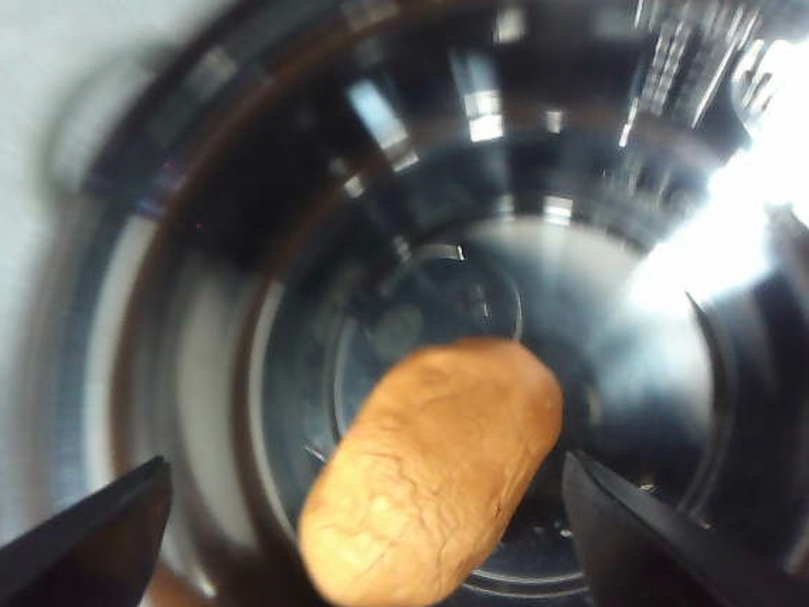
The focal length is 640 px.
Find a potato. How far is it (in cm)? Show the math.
Pixel: (414, 501)
Endpoints: (351, 426), (506, 524)
Size in pixels = √((506 − 351)² + (524 − 426)²) = 183 px
True size ≈ 4.7 cm
Distance from the camera = focal length × true size / size in pixels = 640 × 4.7 / 183 = 16.4 cm
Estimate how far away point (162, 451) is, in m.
0.191
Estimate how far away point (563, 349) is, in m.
0.227
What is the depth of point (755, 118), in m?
0.157
